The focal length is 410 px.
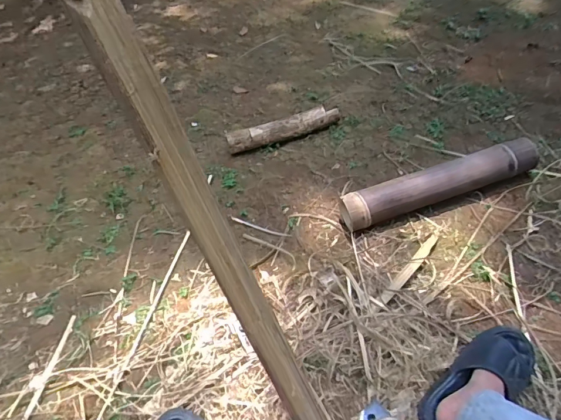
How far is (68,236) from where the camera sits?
127.4 cm

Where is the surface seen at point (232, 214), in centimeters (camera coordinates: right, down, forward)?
(-15.1, 1.6, 127.4)

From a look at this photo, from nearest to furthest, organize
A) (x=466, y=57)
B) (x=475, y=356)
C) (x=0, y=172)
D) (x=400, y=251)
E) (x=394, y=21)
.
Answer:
(x=475, y=356)
(x=400, y=251)
(x=0, y=172)
(x=466, y=57)
(x=394, y=21)

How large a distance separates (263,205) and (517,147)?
773 millimetres

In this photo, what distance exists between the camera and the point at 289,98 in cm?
177.9

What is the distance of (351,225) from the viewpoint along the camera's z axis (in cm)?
112.4

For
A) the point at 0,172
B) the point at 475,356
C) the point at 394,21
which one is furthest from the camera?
the point at 394,21

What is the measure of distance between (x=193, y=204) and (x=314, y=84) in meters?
1.71

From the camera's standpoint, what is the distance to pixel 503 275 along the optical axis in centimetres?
94.7

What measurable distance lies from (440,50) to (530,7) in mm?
886

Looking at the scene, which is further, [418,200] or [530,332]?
[418,200]

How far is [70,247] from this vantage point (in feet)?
4.09

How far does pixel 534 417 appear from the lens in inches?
24.93

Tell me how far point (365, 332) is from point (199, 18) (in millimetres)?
2410

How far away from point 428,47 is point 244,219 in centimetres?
135.3

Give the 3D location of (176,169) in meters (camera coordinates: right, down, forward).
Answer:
(-0.053, -0.021, 0.209)

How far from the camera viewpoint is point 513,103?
1551 mm

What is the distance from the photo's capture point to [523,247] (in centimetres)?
99.2

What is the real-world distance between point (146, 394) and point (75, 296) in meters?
0.40

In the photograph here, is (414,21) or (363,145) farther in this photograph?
(414,21)

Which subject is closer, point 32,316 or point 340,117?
point 32,316

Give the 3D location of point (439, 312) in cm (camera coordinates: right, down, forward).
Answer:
(36.4, 23.4, 93.5)

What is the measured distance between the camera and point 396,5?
249.0 cm
